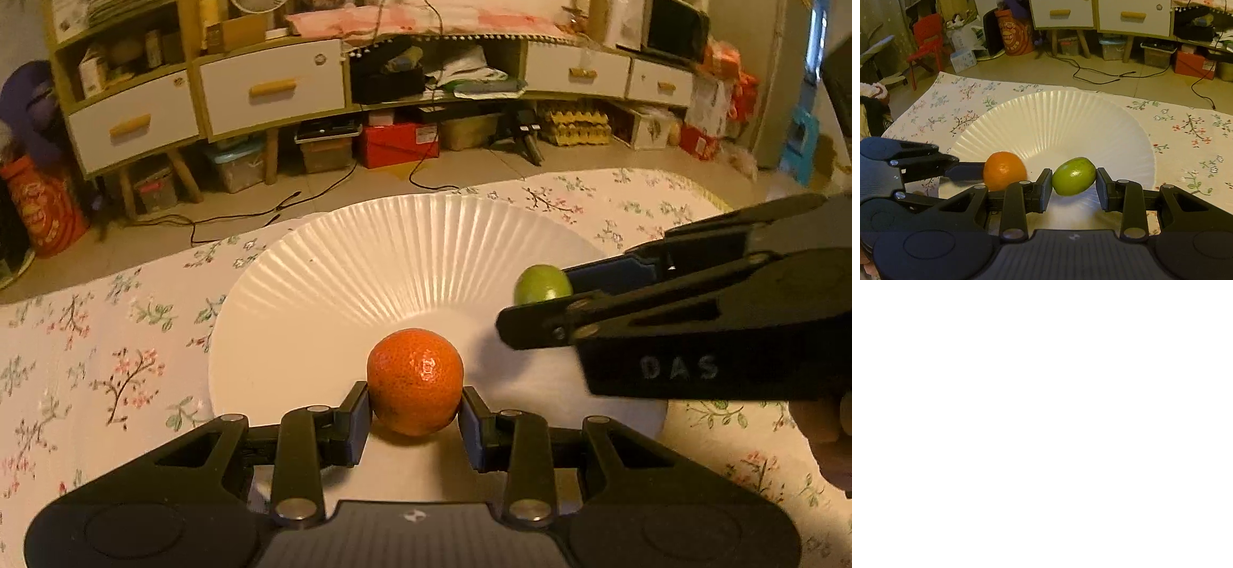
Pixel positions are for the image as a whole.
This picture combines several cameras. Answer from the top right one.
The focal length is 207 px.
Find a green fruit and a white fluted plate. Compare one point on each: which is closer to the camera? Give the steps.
Green fruit: at (1074, 176), depth: about 13.4 cm
White fluted plate: at (1075, 117), depth: about 24.1 cm
Comparison: 13.4 < 24.1
Closer to the camera: green fruit
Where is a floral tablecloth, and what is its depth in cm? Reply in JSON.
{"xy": [1213, 145], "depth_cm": 20.8}
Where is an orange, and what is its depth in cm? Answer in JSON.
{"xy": [1005, 170], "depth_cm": 16.5}
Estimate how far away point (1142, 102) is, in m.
0.283
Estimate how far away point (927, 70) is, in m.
1.431
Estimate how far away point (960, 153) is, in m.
0.203
